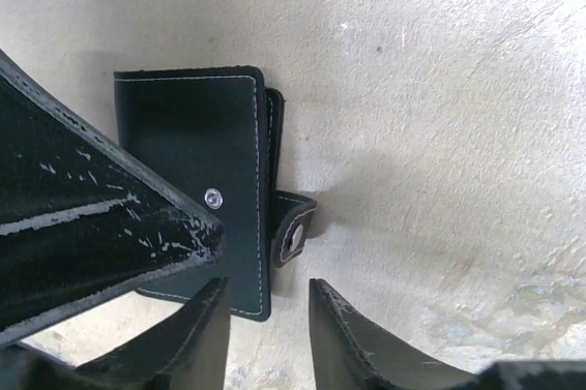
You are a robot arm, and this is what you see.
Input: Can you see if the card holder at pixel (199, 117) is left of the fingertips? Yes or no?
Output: Yes.
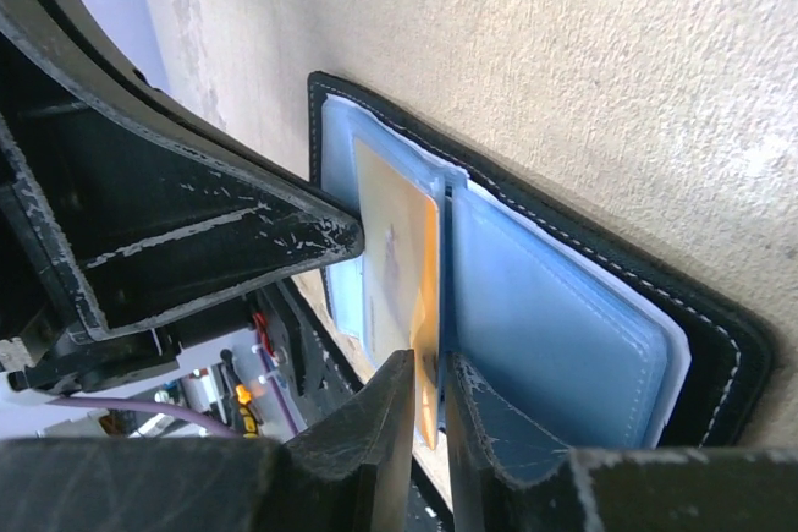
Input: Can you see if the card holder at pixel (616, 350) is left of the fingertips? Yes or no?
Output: No.
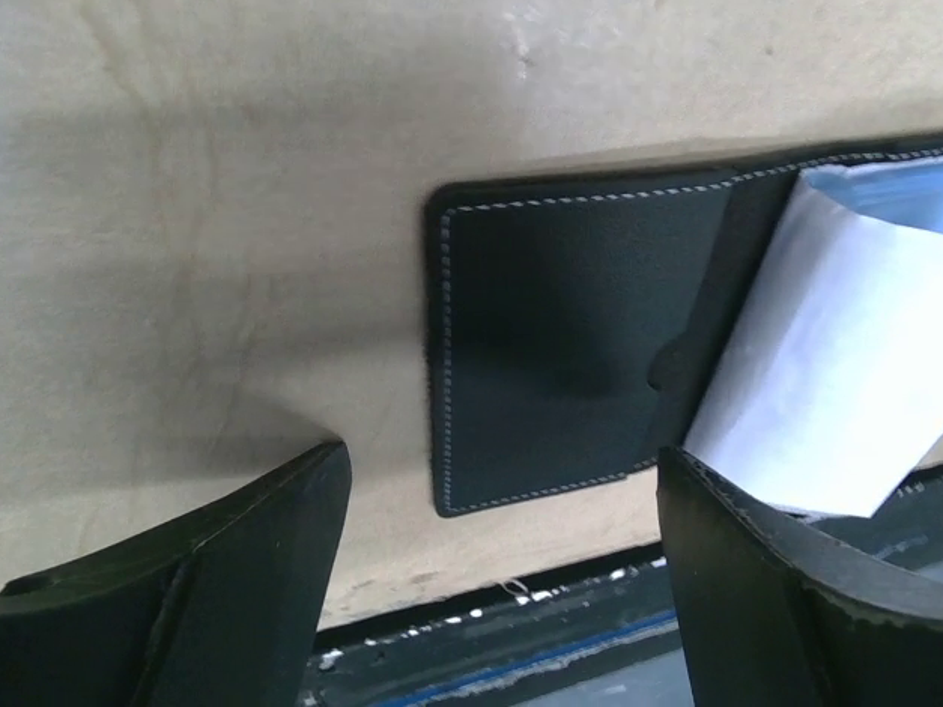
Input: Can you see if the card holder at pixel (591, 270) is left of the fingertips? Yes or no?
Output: No.
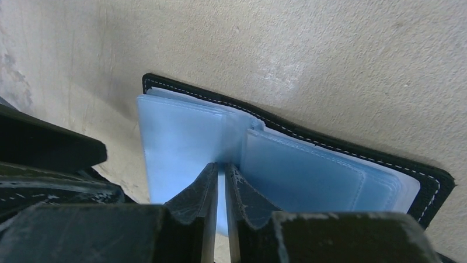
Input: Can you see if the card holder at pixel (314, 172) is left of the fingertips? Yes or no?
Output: No.
